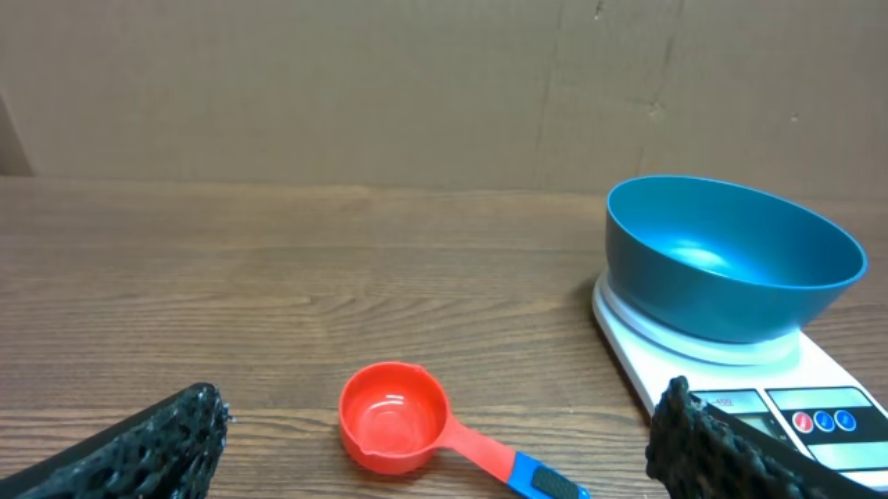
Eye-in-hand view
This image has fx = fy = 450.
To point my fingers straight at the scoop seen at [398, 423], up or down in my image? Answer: down
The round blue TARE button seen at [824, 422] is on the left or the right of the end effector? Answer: right
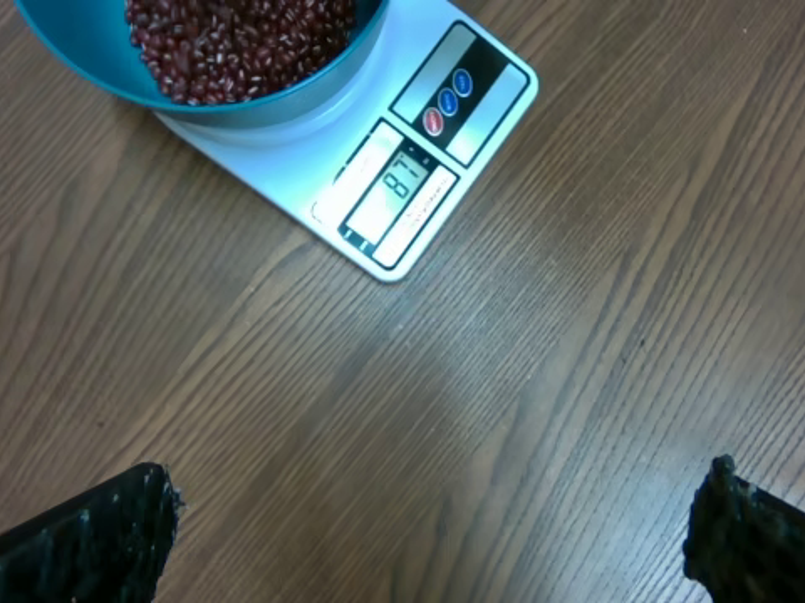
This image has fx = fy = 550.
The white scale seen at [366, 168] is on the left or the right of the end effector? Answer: left
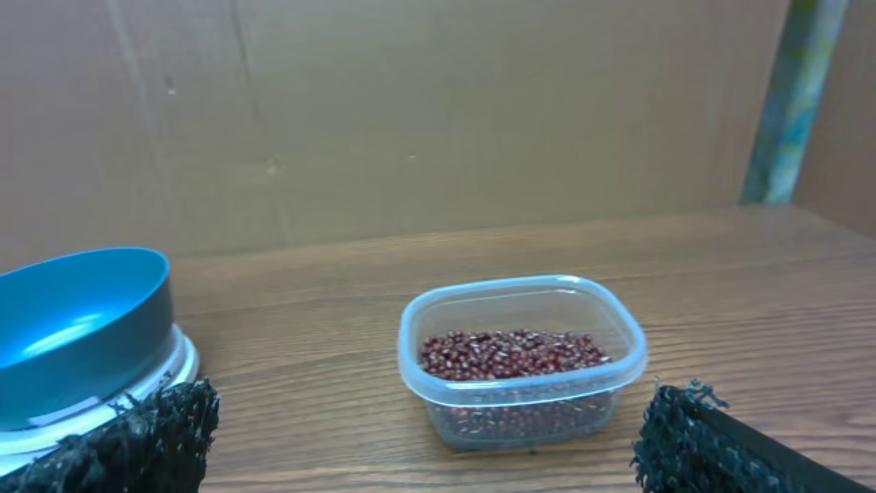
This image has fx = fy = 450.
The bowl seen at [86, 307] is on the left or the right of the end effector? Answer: left
